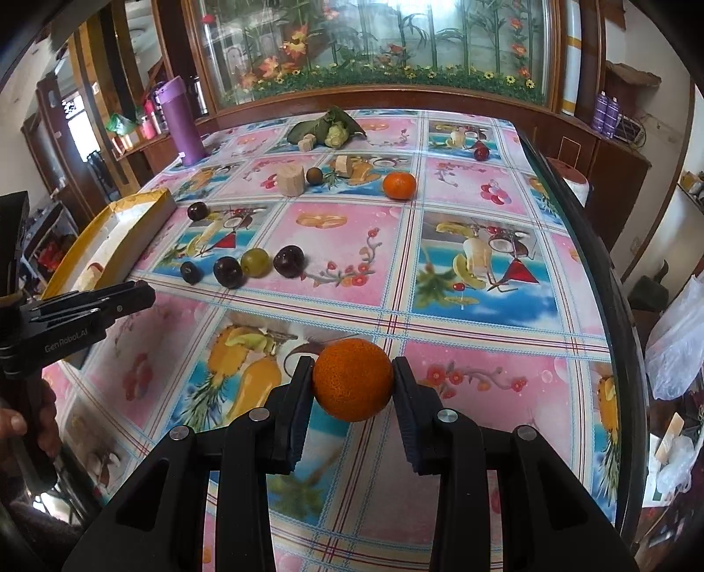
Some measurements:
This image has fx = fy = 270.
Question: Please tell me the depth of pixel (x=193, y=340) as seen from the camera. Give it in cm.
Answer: Maybe 19.0 cm.

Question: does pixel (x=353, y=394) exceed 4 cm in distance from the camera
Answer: yes

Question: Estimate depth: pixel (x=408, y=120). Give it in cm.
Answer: Estimated at 42.1 cm.

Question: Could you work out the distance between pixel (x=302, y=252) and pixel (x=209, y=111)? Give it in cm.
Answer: I get 157.9 cm.

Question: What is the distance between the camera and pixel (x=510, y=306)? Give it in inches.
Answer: Roughly 7.0 in from the viewpoint.

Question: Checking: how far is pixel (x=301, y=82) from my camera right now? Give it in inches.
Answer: Roughly 40.3 in.

